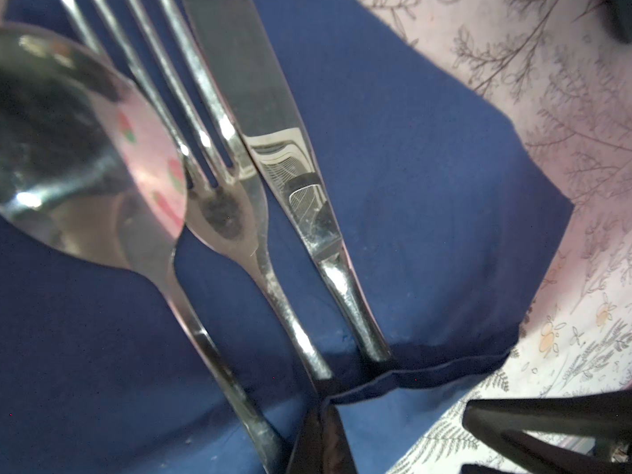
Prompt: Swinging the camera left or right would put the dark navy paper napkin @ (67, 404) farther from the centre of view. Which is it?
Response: right

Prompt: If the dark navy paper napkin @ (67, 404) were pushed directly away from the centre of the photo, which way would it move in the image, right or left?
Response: left

